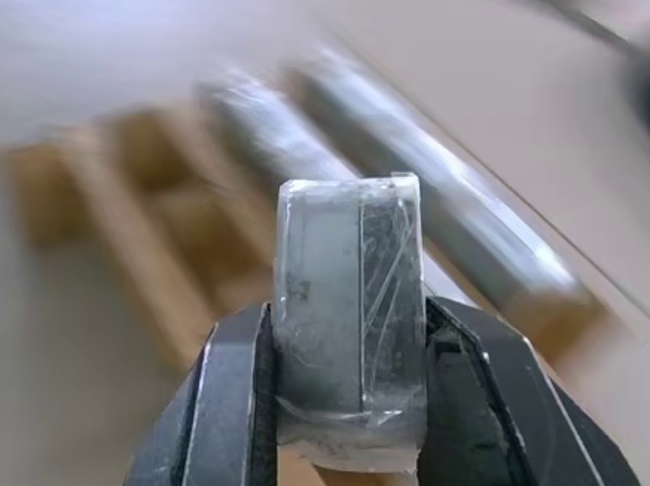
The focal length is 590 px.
> Give me the depth of pixel [430, 297]. Roughly is fine.
roughly 9 centimeters
> Please tell me the depth of pixel [527, 9] as seen from the camera. Roughly is fine.
roughly 43 centimeters
> Estimate the distance that separates pixel [527, 9] and pixel [623, 283]. Roughly is fine.
roughly 24 centimeters
> Pixel [182, 482] or pixel [623, 283], which one's closer?
pixel [182, 482]
> In three-dimensional space, how far apart are pixel [182, 482] and pixel [325, 250]? Roughly is fine.
roughly 4 centimeters
